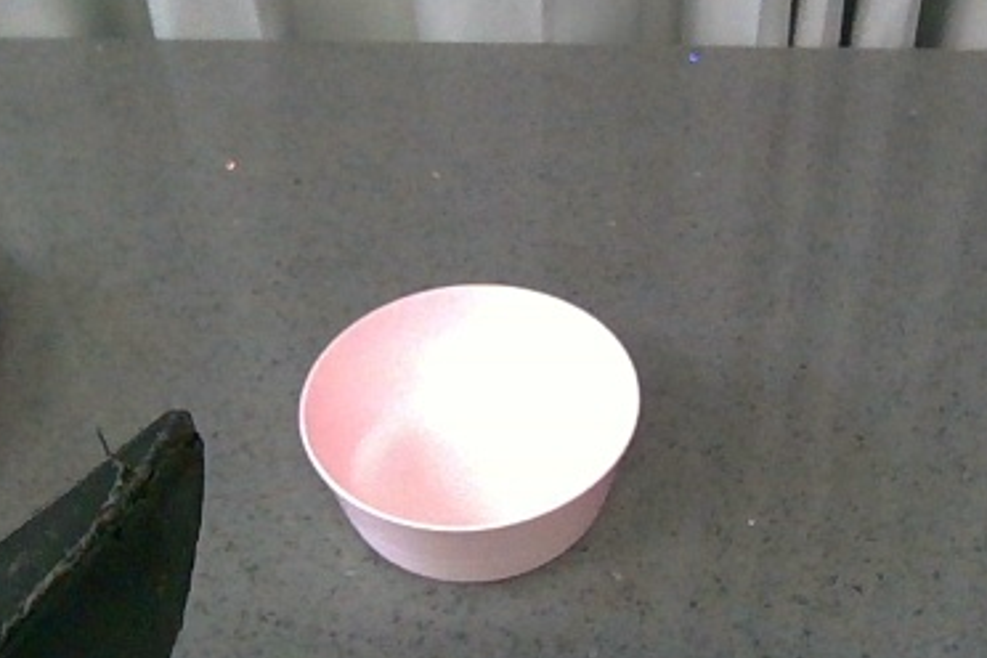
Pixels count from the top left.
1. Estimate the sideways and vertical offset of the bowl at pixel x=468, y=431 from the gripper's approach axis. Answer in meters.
It's 0.043m to the left and 0.221m down.
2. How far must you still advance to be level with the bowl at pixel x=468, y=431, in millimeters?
245mm forward.
